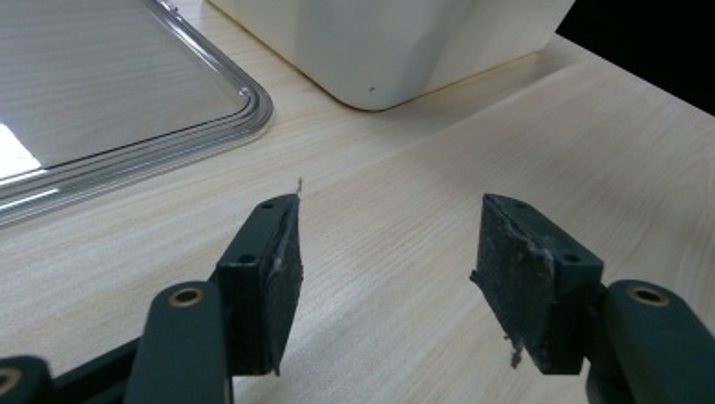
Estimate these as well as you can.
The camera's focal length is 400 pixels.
> Please report the distance between the lens and the point at (106, 275).
(1) 132 mm (2) 512 mm (3) 325 mm (4) 207 mm
(1) 132 mm
> How much distance separates the camera from the point at (176, 99)?
(1) 389 mm (2) 203 mm (3) 749 mm (4) 105 mm
(2) 203 mm
> Which one's further back, the point at (401, 105) or the point at (436, 39)?
(1) the point at (401, 105) (2) the point at (436, 39)
(1) the point at (401, 105)
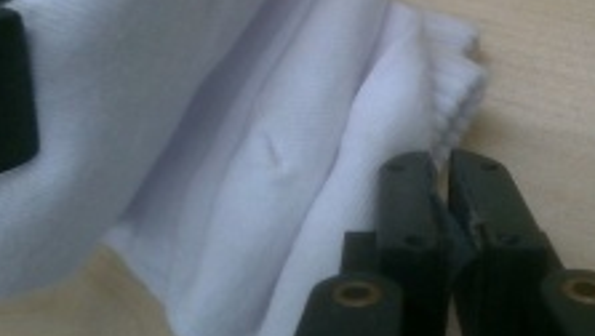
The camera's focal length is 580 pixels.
> Please report the distance between the lens and the point at (302, 113).
(1) 152 mm (2) 61 mm (3) 96 mm
(3) 96 mm
> How much distance separates the camera from the point at (593, 94)?
(1) 115 mm (2) 241 mm
(1) 115 mm
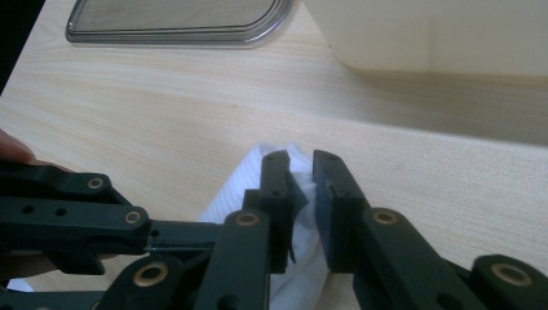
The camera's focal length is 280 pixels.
> Please report the distance between the lens and the point at (169, 22).
(1) 246 mm (2) 121 mm (3) 59 mm (4) 29 mm
(1) 246 mm
> How much distance separates the camera from the point at (503, 169)?
(1) 209 mm (2) 119 mm
(2) 119 mm
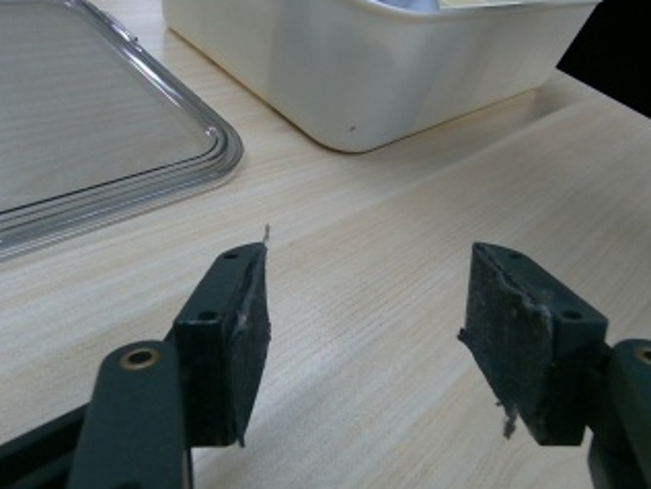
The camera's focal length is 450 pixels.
> Please report the distance between the lens and the point at (442, 25).
(1) 200 mm (2) 434 mm
(1) 200 mm
> How much distance separates the camera from the point at (288, 309)?
(1) 328 mm (2) 161 mm (3) 79 mm (4) 39 mm
(2) 161 mm
